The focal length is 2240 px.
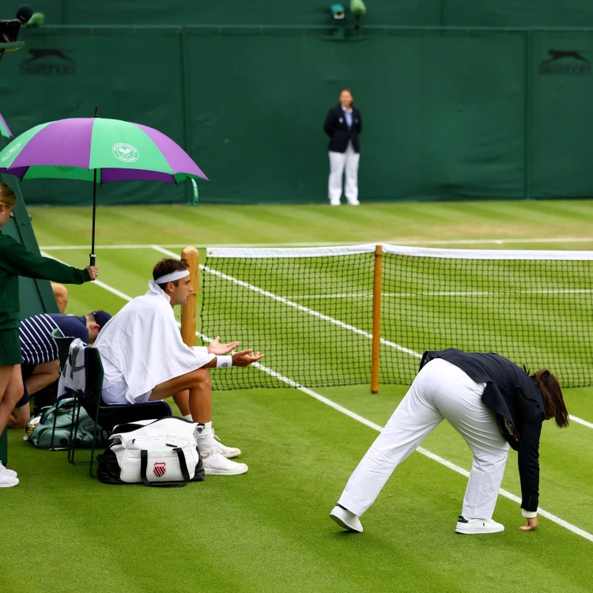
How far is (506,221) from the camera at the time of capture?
45.3 m

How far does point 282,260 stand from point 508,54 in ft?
55.7

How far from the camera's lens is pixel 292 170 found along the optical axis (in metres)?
50.2

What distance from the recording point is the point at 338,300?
28797 mm

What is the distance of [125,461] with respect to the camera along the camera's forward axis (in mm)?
15047

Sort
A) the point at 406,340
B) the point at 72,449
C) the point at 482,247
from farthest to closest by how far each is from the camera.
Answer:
the point at 482,247, the point at 406,340, the point at 72,449

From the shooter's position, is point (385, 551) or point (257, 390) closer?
point (385, 551)

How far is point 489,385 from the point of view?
12695 mm

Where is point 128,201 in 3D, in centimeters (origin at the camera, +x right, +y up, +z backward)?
(-370, 210, -4922)

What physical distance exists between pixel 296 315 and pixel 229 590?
50.4ft

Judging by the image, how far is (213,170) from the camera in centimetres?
4941

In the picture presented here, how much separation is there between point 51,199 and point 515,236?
11.7m

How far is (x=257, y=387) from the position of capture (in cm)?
2100

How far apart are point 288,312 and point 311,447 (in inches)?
403

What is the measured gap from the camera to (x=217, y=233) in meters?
41.3

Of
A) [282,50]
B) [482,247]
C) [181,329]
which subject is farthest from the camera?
[282,50]

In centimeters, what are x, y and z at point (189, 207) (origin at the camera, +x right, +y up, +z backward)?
(-234, 195, -4894)

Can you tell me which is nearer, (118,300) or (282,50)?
(118,300)

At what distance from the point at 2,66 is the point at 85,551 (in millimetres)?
34642

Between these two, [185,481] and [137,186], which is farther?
[137,186]

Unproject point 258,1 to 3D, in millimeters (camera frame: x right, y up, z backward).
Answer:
(-862, 6762, -51344)

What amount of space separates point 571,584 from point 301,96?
125 feet

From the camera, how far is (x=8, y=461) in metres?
16.2
